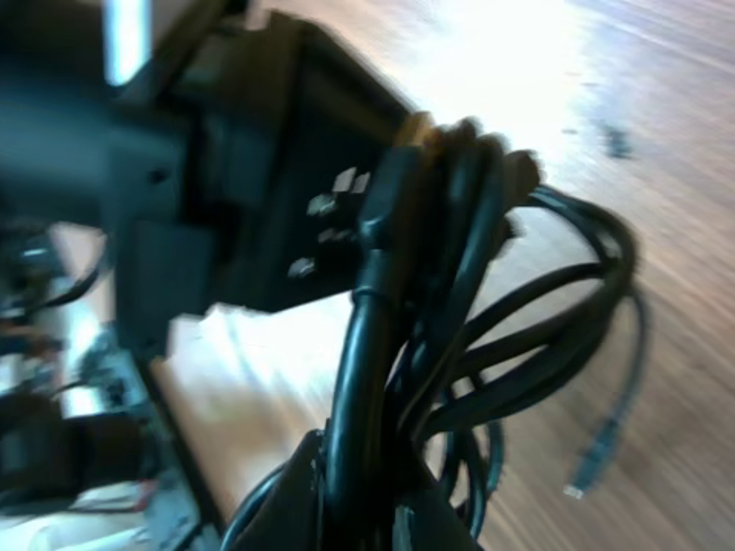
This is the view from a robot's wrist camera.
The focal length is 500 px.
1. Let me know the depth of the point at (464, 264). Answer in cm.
~9.9 centimetres
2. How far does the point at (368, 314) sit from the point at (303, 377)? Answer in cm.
~31.1 centimetres
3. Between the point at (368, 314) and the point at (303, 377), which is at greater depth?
The point at (303, 377)
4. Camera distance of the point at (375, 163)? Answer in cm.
~11.7 centimetres
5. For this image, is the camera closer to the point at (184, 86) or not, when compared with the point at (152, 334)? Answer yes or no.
Yes
